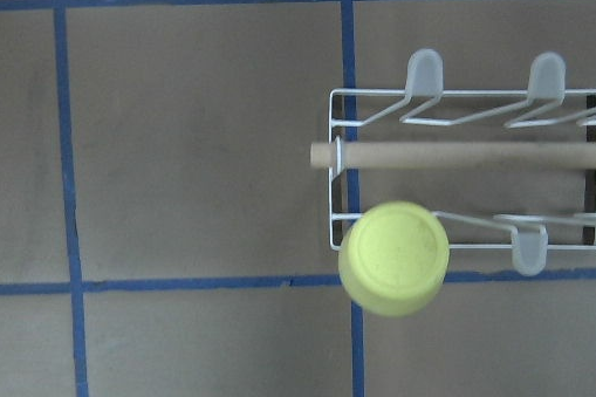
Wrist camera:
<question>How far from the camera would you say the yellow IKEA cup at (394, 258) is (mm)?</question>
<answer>305 mm</answer>
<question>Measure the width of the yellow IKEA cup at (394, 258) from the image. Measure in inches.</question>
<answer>2 in</answer>
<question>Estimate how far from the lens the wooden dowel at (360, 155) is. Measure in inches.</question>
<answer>11 in</answer>
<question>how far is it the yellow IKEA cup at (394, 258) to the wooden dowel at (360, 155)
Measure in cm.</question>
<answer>6 cm</answer>
